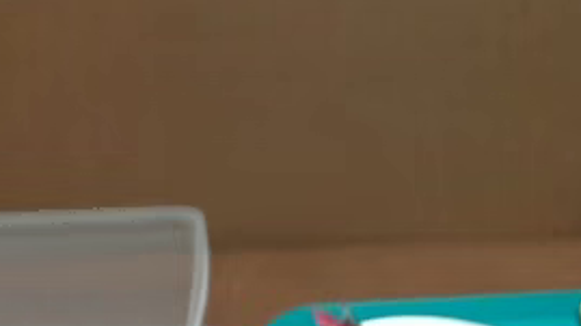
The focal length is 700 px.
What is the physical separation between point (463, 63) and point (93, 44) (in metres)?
0.313

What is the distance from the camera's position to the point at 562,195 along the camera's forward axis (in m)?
0.650

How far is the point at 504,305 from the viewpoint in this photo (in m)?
0.523

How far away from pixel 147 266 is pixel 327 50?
0.236 m

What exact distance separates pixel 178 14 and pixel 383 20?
171mm

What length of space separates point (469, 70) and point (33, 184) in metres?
0.397

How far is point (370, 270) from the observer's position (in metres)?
0.606

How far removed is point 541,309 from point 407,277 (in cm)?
11.4

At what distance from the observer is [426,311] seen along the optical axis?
51.9cm

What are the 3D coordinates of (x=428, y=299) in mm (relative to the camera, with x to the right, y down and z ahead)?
(101, 99, 523)

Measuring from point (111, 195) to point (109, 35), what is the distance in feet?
0.477

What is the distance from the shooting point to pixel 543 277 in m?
0.589

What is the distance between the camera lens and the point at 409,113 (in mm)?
614

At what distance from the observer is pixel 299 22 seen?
58.2cm

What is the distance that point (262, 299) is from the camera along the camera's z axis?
565mm

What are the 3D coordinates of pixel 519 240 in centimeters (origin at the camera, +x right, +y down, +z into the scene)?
(21.1, 7.1, 65.5)

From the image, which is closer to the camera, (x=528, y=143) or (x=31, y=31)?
(x=31, y=31)

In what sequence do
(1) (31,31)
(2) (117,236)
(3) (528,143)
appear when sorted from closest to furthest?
(2) (117,236) < (1) (31,31) < (3) (528,143)

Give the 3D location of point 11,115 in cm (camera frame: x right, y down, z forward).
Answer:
(-24.2, -4.1, 60.2)

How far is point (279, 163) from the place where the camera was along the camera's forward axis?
24.65 inches

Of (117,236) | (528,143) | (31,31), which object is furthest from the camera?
(528,143)

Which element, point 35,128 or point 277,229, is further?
point 277,229

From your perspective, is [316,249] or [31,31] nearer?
[31,31]
